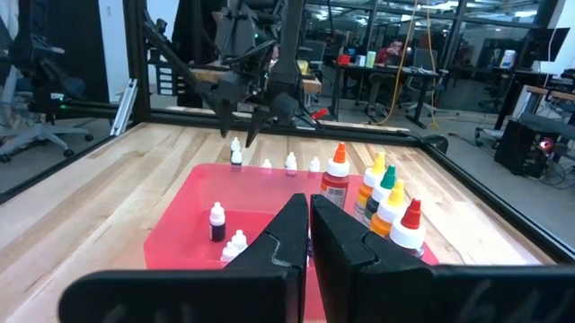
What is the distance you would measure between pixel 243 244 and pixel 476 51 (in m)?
4.509

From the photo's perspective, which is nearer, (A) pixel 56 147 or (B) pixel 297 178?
(B) pixel 297 178

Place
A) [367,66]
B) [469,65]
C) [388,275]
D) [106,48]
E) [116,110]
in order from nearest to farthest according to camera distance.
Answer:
1. [388,275]
2. [116,110]
3. [106,48]
4. [367,66]
5. [469,65]

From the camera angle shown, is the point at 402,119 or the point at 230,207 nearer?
the point at 230,207

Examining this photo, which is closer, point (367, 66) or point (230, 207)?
point (230, 207)

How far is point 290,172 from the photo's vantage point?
400 mm

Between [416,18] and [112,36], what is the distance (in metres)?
3.361

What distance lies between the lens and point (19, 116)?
2.335m

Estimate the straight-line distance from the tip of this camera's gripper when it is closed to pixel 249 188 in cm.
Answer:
30.4

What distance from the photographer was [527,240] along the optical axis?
0.420m

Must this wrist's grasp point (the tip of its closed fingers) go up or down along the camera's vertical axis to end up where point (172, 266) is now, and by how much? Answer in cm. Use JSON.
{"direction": "down", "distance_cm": 7.1}

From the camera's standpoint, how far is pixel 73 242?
0.326m

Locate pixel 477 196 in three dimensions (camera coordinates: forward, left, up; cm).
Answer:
(53.6, -35.1, -6.5)

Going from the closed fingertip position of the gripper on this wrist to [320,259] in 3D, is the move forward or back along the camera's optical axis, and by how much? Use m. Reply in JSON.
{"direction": "back", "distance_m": 0.021}

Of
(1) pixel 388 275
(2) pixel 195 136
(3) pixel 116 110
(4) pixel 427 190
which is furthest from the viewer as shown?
(3) pixel 116 110

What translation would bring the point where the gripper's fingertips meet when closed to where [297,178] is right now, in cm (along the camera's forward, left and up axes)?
(29.4, -0.5, -0.4)

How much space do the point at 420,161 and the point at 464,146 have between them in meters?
3.476

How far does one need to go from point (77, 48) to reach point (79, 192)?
2.821m

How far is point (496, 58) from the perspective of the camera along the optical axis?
12.239ft

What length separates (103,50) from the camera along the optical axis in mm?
2675

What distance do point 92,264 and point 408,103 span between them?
14.180 feet

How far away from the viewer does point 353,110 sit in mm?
3920

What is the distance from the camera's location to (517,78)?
3.466 meters

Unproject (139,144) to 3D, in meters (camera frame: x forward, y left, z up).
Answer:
(0.612, 0.306, 0.035)

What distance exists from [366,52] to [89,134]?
3.037 meters

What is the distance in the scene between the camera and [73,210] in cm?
38.1

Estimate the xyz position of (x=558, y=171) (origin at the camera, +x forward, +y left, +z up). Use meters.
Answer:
(2.983, -2.786, -0.103)
